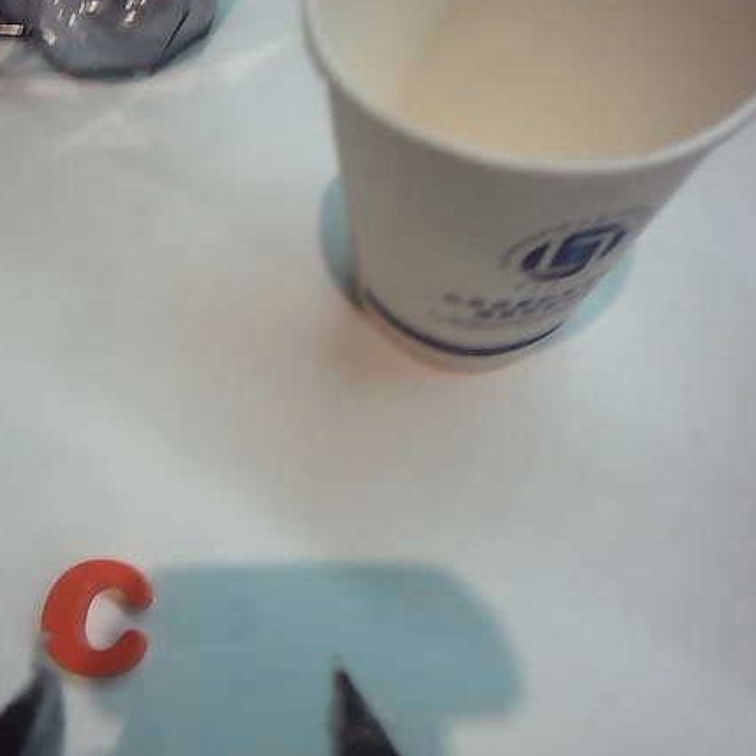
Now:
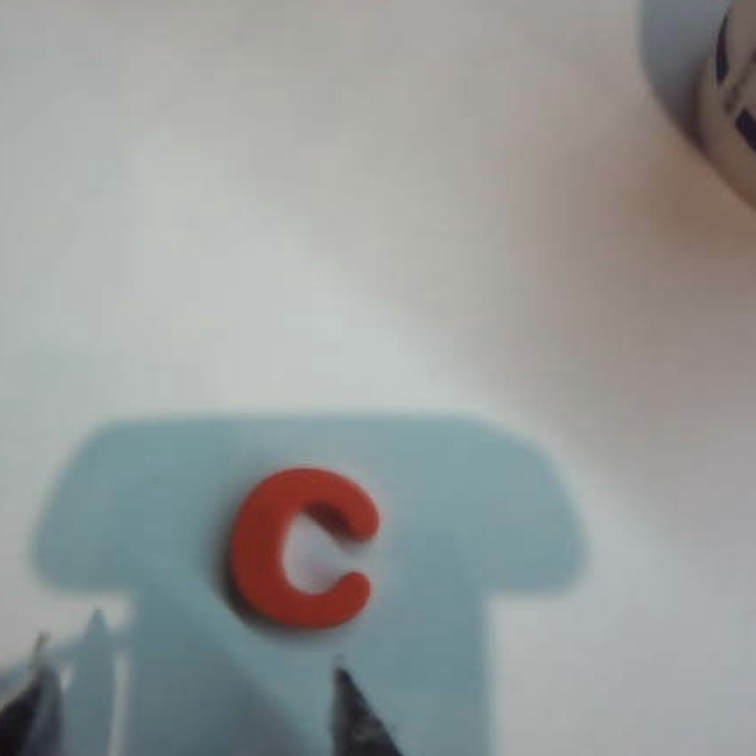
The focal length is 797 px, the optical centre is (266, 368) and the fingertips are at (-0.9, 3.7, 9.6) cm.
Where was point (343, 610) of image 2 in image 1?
[125, 658]
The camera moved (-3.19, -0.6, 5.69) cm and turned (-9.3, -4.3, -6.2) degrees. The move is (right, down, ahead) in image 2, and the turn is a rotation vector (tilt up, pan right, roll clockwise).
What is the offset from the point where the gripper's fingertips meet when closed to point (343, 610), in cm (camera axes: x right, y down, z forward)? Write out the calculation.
In image 1: (125, 658)
Lens distortion: small
Without the rotation = (125, 658) rotated by (9.3, 4.3, 6.2) degrees = (169, 504)
Shift in x = 169 − 343 = -174 px
Pixels from centre = 169 − 266 = -97 px
Depth = (focal length × move right − pixels from centre × move ahead) / shift = (797 × (-3.19) − (-97) × 5.69) / (-174) = (-2542.43 − (-551.93)) / (-174) = -1990.5 / (-174) = 11.4 cm
Right of the camera = (x − centre x) × depth / focal length = (343 − 266) × 11.4 / 797 = 1.1 cm
Down from the camera = (y − centre y) × depth / focal length = (610 − 368) × 11.4 / 797 = 3.5 cm
From the fingertips = (right, down, depth) − fingertips = (1.1, 3.5, 11.4) − (-0.9, 3.7, 9.6) = (2.0, -0.2, 1.8) cm
Between the fingers? no
